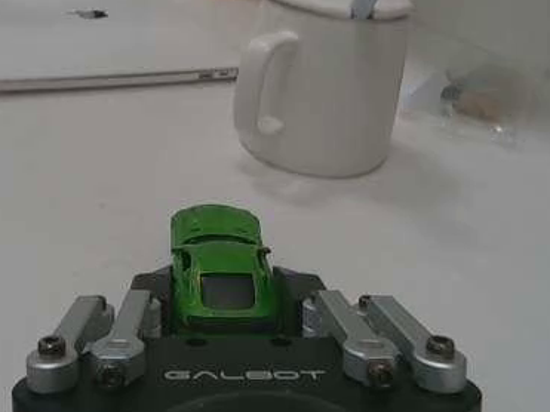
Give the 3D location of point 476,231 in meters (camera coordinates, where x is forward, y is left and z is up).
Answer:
(0.310, -0.101, -0.012)

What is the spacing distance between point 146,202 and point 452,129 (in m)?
0.234

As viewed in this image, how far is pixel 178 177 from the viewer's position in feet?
1.015

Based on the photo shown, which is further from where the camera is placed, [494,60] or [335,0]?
[494,60]

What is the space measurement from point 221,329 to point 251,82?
0.149 m

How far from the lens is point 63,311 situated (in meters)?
0.211

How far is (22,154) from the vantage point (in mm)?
303

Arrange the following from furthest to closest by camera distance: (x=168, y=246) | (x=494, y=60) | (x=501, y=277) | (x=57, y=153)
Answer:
(x=494, y=60)
(x=57, y=153)
(x=501, y=277)
(x=168, y=246)

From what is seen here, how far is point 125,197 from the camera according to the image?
0.930ft

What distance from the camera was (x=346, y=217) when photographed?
303 mm

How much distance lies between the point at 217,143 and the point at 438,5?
0.438 metres

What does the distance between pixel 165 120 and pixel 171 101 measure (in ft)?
0.109

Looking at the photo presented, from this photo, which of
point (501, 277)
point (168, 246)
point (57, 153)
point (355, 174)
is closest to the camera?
point (168, 246)

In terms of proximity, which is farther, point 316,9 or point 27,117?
point 27,117

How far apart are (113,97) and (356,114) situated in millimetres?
171

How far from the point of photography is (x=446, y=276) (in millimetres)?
274

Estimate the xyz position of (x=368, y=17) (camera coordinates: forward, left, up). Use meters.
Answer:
(0.293, -0.047, 0.096)

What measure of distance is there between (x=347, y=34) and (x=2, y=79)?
22.8 centimetres

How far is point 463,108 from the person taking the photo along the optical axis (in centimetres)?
43.8

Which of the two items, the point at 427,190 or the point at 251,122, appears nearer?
the point at 251,122

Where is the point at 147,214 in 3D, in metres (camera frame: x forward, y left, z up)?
(0.275, 0.061, -0.004)

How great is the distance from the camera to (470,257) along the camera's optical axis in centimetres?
29.0

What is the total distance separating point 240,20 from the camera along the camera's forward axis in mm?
617
